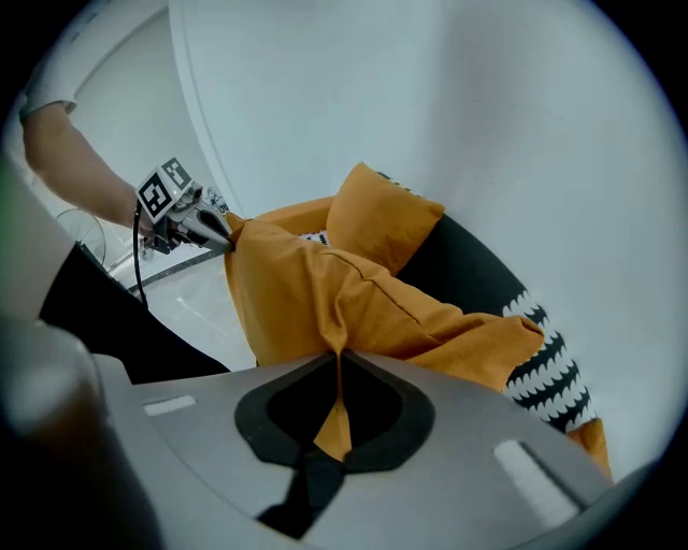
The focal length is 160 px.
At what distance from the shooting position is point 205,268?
141.7cm

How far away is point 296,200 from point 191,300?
132.8 cm

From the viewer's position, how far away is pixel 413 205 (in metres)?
0.358

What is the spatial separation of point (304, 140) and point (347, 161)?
372 millimetres

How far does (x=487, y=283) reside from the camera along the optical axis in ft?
0.867

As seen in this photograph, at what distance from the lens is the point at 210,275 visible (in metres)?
1.339

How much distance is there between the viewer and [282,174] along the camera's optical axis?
3.820 feet

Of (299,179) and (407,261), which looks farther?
(299,179)

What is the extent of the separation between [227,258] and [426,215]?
43.7cm

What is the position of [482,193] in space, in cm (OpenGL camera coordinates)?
(31.4, 17.7, -27.5)

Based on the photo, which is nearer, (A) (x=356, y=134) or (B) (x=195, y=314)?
(A) (x=356, y=134)

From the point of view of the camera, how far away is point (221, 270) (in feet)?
4.513

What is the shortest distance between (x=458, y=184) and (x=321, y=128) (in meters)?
1.161

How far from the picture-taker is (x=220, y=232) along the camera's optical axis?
0.269 metres

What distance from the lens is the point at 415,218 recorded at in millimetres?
360

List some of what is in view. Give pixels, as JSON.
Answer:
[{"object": "cushion", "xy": [313, 302]}]

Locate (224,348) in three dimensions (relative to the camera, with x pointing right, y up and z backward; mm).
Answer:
(-797, -515, -897)
